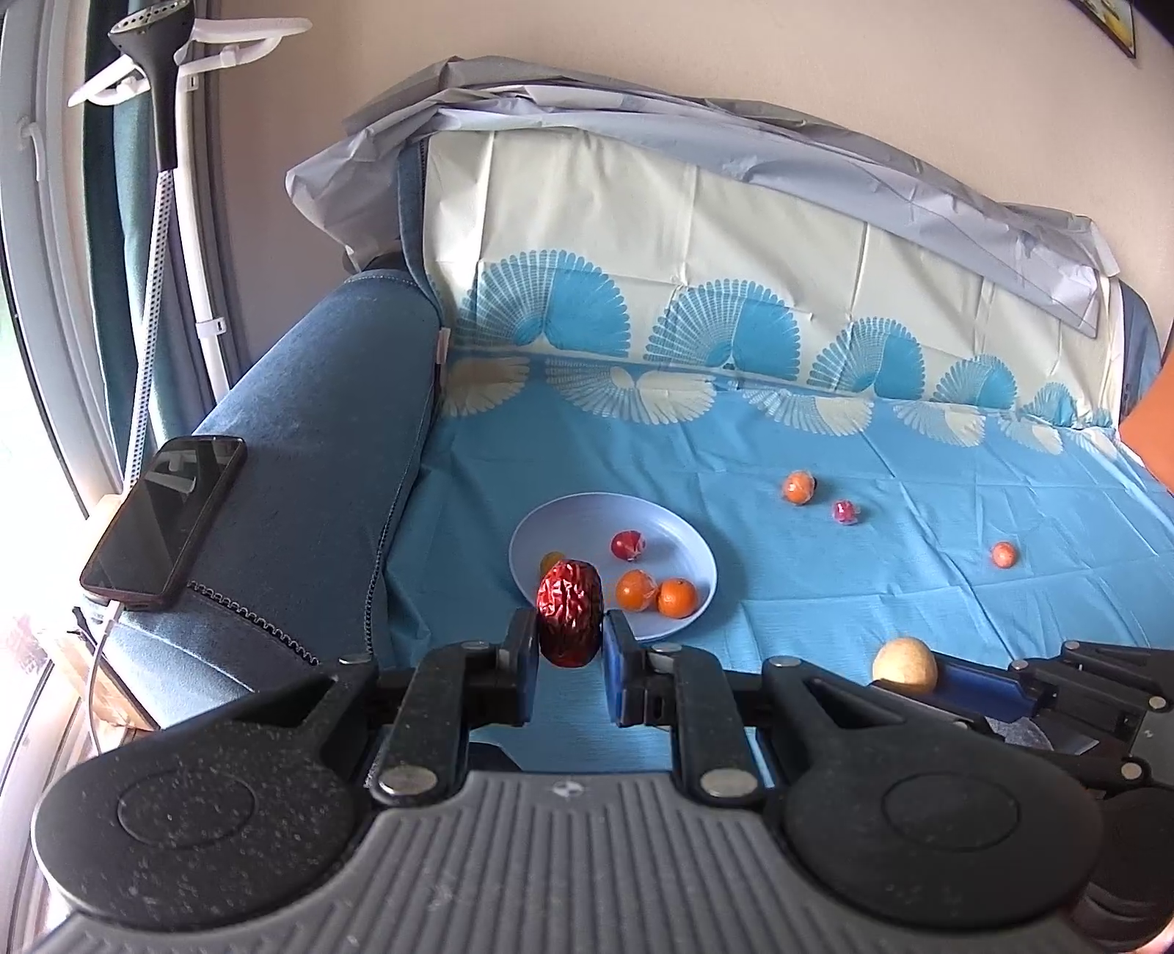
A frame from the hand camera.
Prompt: In physical terms, which is narrower: the wrinkled dark red date or the black phone?
Response: the wrinkled dark red date

Prompt: To put the wrinkled dark red date where the blue fan-patterned cloth @ (x=943, y=481) is, should it go right or left in the photo?
Response: right

Prompt: If the gripper picked up the pale blue plate @ (x=577, y=525), would it bring it closer to the camera or farther from the camera to place it at the black phone?
Response: closer

Prompt: Which direction, right or left, gets the red fruit @ (x=625, y=544) over to the blue fan-patterned cloth @ (x=943, y=481)?
Response: right

Prompt: Which way across the photo must the blue fan-patterned cloth @ (x=943, y=481) be dragged so that it reaches the pale blue plate @ (x=577, y=525)? Answer right or left.
Response: left

Prompt: Which way must the black phone move to reach the pale blue plate @ (x=577, y=525), left or right?
Response: right

